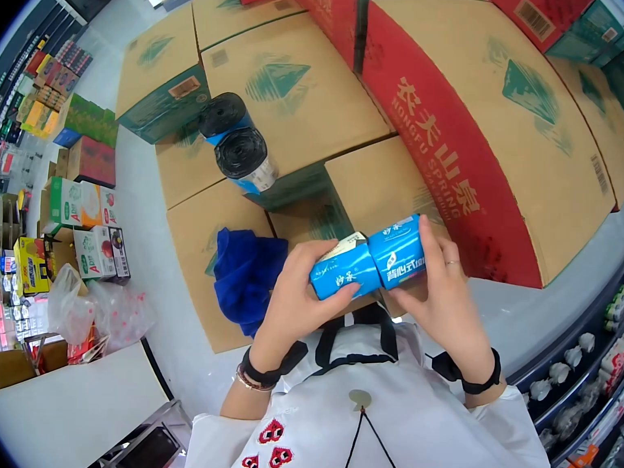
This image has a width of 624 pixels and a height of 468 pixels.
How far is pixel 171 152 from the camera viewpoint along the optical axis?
59.0cm

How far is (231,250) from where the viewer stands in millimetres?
511

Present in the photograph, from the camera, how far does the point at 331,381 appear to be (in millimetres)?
301

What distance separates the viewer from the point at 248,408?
0.973ft

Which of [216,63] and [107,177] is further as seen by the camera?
[107,177]

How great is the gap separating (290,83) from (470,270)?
43.4cm

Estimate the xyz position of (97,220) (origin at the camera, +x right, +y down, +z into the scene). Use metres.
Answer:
(-1.608, -0.116, 1.347)

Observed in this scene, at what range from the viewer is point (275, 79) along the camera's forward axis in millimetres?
396

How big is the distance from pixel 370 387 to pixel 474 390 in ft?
0.506

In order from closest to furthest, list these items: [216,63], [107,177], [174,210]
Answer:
1. [216,63]
2. [174,210]
3. [107,177]

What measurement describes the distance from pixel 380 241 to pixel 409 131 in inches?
6.80

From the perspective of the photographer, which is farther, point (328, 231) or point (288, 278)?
point (328, 231)

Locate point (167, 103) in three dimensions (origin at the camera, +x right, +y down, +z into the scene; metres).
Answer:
(-0.368, -0.330, 0.490)

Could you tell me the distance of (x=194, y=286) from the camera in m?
0.549

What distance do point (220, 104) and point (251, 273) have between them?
32.2cm

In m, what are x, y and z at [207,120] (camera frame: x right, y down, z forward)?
(-0.151, -0.161, 0.308)

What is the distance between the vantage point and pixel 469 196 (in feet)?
0.824

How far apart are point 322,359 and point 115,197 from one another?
6.881 feet

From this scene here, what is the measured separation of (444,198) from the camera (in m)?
0.316

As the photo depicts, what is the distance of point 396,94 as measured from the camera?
302 mm

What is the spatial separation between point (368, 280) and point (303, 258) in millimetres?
85

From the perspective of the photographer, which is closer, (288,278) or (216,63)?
(288,278)

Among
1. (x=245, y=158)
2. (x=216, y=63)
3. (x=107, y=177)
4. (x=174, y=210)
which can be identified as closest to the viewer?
(x=245, y=158)
